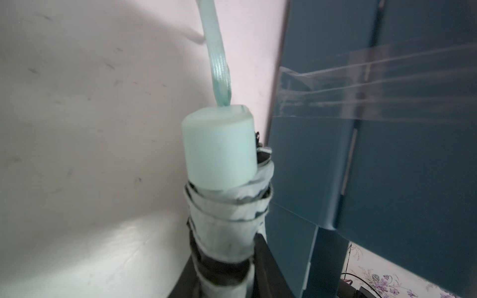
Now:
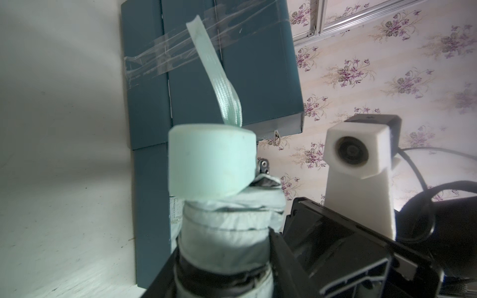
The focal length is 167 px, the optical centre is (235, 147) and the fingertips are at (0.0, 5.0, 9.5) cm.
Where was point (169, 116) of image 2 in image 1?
[338, 190]
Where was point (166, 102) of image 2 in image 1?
[341, 167]
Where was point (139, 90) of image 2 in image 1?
[295, 125]
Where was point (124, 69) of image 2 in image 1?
[277, 85]
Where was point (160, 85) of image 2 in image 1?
[338, 135]
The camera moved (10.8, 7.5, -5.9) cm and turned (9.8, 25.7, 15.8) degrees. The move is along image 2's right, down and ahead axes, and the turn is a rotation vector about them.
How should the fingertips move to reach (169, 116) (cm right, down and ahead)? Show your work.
Same point in image 1: (338, 190)
Lens distortion: small
Corrected for the turn = (338, 190) rotated by (-9.8, -25.7, -15.8) degrees = (265, 195)
Disparity in x = 265 − 169 = 96 px
Pixels from centre = 265 − 235 = 30 px
Depth = (focal length × move right − pixels from centre × move ahead) / disparity = (167 × 10.8 − 30 × (-5.9)) / 96 = (1803.6 − (-177)) / 96 = 1980.6 / 96 = 20.6 cm
Right of the camera ≈ -8.2 cm
Down from the camera ≈ -3.6 cm
Offset = (right, down, depth) − fingertips = (-8.2, -3.6, 20.6) − (0.0, 5.0, 9.5) = (-8.2, -8.6, 11.1) cm
Between the fingers? no
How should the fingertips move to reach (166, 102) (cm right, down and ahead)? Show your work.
Same point in image 1: (341, 167)
Lens distortion: small
Corrected for the turn = (341, 167) rotated by (-9.8, -25.7, -15.8) degrees = (261, 175)
Disparity in x = 261 − 166 = 95 px
Pixels from centre = 261 − 235 = 26 px
Depth = (focal length × move right − pixels from centre × move ahead) / disparity = (167 × 10.8 − 26 × (-5.9)) / 95 = (1803.6 − (-153.4)) / 95 = 1957 / 95 = 20.6 cm
Right of the camera ≈ -8.5 cm
Down from the camera ≈ -5.1 cm
Offset = (right, down, depth) − fingertips = (-8.5, -5.1, 20.6) − (0.0, 5.0, 9.5) = (-8.5, -10.1, 11.1) cm
Between the fingers? no
